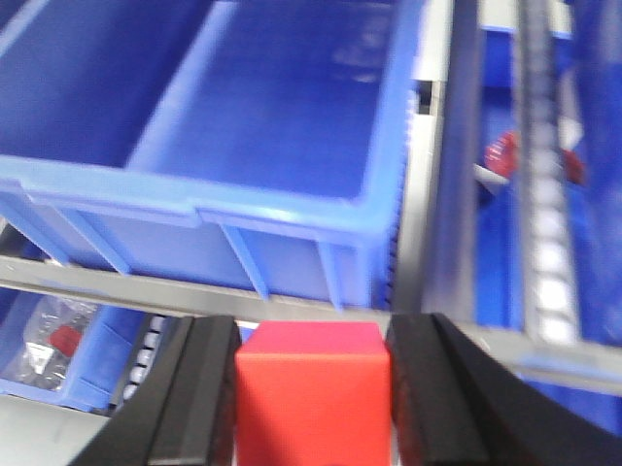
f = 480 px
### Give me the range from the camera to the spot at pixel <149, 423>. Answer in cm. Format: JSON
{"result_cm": 7.7}

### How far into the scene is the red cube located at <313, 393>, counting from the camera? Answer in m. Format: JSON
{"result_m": 0.100}

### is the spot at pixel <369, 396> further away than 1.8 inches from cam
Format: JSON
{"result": true}

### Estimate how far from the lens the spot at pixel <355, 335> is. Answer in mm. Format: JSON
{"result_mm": 113}

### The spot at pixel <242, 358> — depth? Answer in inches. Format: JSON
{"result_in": 3.9}

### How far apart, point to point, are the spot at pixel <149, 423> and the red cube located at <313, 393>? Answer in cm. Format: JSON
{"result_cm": 3.6}

